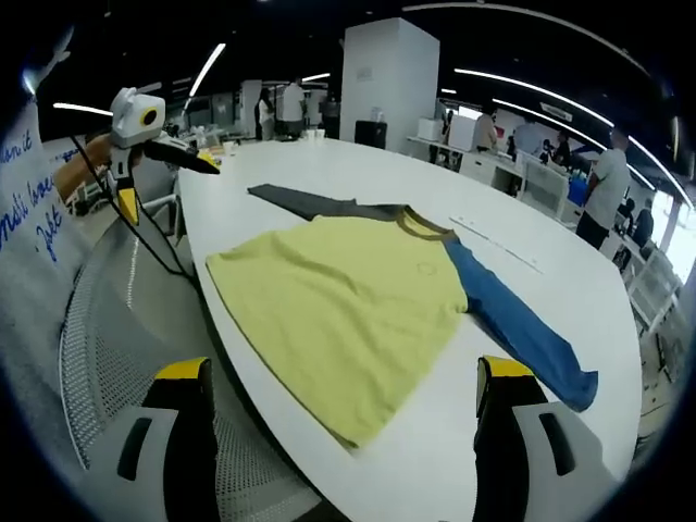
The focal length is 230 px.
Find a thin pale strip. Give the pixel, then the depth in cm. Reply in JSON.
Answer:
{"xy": [495, 241], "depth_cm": 47.9}

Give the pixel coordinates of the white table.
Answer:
(566,261)

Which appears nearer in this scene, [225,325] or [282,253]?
[225,325]

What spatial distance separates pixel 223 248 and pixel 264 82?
21.282 feet

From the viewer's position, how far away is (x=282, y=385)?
0.211m

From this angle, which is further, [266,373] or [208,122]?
[208,122]

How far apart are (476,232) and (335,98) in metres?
3.771

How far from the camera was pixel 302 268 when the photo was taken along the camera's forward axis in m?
0.364

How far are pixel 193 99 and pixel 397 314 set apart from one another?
268.89 inches

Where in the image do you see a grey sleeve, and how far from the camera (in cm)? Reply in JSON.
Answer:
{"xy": [305, 201], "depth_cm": 57.3}

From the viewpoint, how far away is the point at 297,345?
0.826ft

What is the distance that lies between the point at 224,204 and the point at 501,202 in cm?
97.2

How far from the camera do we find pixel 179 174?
3.017ft

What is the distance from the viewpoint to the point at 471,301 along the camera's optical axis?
0.988 feet

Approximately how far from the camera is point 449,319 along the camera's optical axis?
11.25 inches

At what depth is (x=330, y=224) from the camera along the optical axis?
0.472 meters

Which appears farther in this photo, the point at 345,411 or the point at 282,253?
the point at 282,253

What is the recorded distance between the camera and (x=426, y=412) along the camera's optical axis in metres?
0.188

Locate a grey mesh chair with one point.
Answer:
[109,326]

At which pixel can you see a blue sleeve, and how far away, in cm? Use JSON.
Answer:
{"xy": [517, 332], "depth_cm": 25.7}

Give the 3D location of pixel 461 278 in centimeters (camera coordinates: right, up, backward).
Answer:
(19.8, -2.9, -35.4)

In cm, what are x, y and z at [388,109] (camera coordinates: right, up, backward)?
(56.5, 195.6, -243.8)
